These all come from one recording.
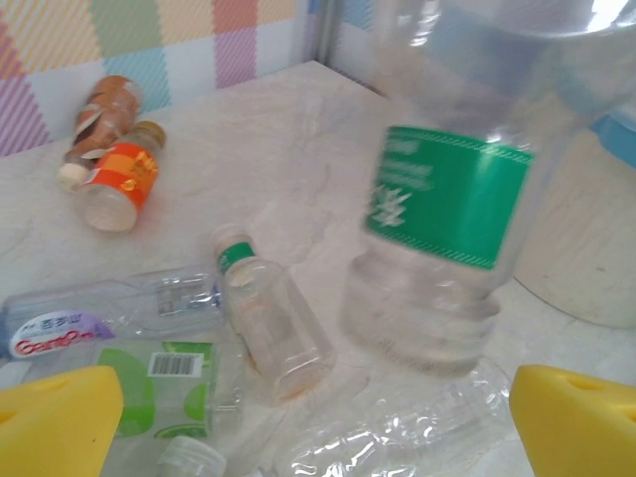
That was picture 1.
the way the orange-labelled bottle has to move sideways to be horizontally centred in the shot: right.
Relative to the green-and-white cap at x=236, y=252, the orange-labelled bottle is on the left in the image.
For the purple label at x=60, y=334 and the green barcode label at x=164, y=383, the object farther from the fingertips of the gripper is the purple label.
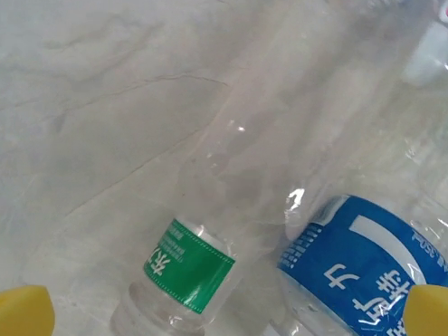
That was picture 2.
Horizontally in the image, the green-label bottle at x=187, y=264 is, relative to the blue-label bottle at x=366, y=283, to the left.
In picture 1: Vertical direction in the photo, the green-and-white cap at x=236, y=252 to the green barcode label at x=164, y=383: down.
